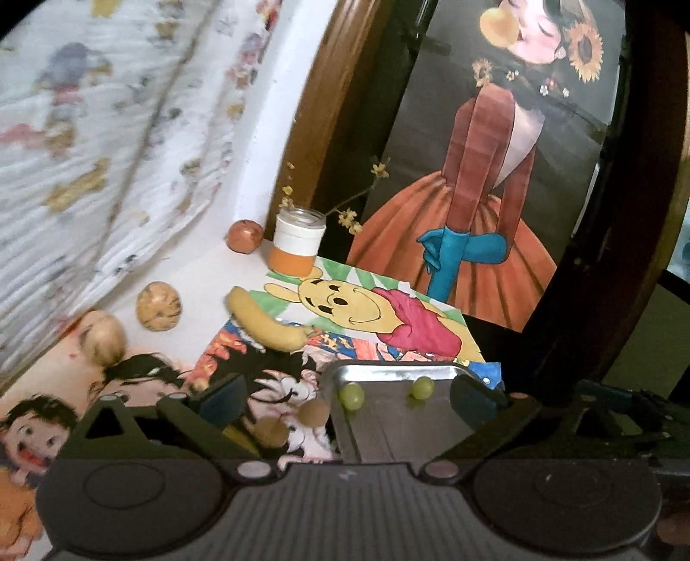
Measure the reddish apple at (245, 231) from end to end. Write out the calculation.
Real size ~ 6.3 cm
Endpoints: (239, 253), (249, 219)
Apparent size = sqrt((249 - 239)**2 + (253 - 219)**2) = 35 px
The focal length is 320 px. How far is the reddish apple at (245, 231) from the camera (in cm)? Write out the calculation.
Distance from the camera = focal length * real size / apparent size = 320 * 6.3 / 35 = 57.6 cm
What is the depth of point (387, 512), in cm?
4.4
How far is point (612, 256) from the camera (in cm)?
70.7
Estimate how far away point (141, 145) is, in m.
0.232
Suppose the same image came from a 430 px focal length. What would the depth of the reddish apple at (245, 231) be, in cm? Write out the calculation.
Distance from the camera = focal length * real size / apparent size = 430 * 6.3 / 35 = 77.4 cm
